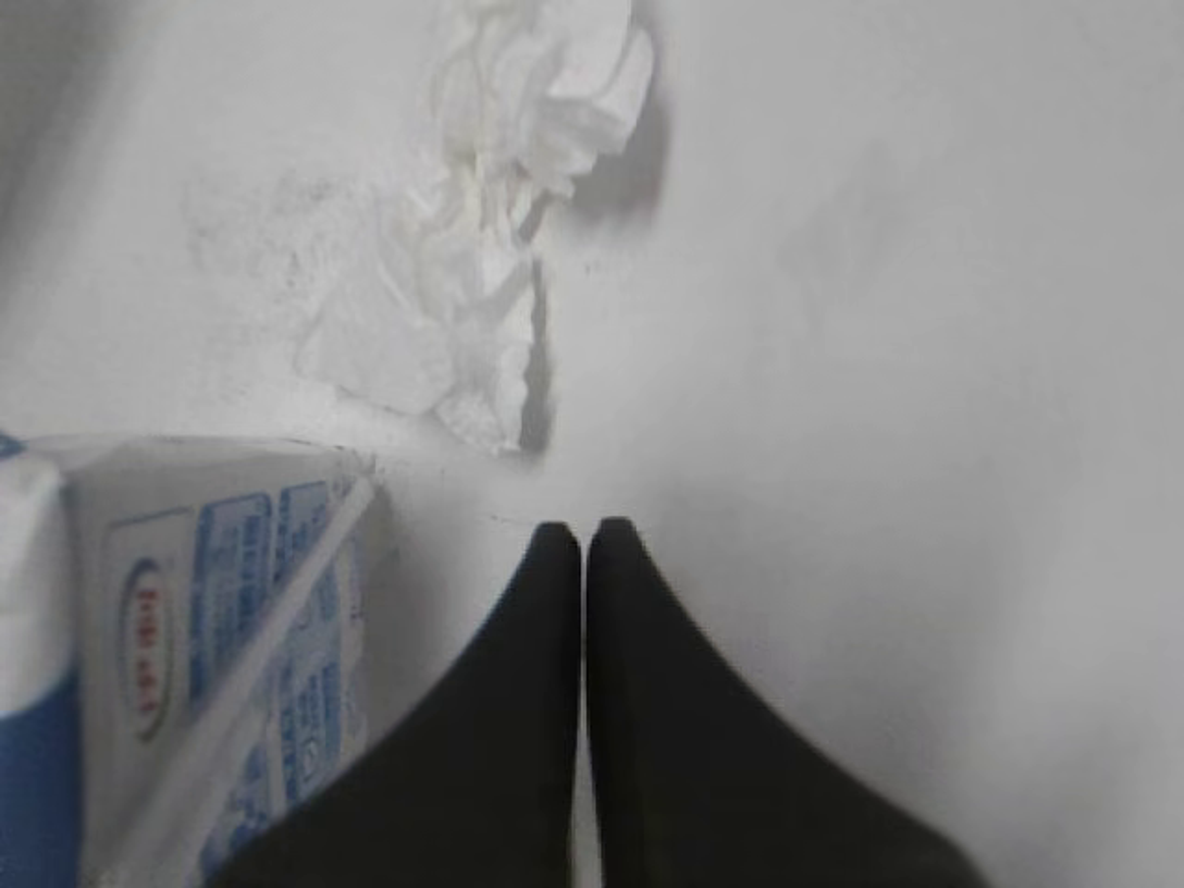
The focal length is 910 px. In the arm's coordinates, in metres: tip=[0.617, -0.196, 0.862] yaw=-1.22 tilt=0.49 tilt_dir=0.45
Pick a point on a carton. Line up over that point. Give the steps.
Carton: at (204, 631)
Where the gripper would land: (598, 552)
Gap right in the picture ≈ -0.045 m
Gap up in the picture ≈ -0.002 m
Picture right, in the arm's axes = (cos(yaw), sin(yaw)) = (cos(-1.22), sin(-1.22)) = (0.344, -0.939)
Picture up, in the arm's axes = (-sin(yaw), cos(yaw)) = (0.939, 0.344)
Move = gap right × picture right + gap up × picture up = -0.045 × (0.344, -0.939) + (-0.002) × (0.939, 0.344) = (-0.017, 0.042) m
Goal = tip + move = (0.617, -0.196) + (-0.017, 0.042) = (0.600, -0.154) m
Distance to move = √((-0.017)² + 0.042²) = 0.045 m
Lined up already (within 0.02 m)? 0.045 ≥ 0.02, so no
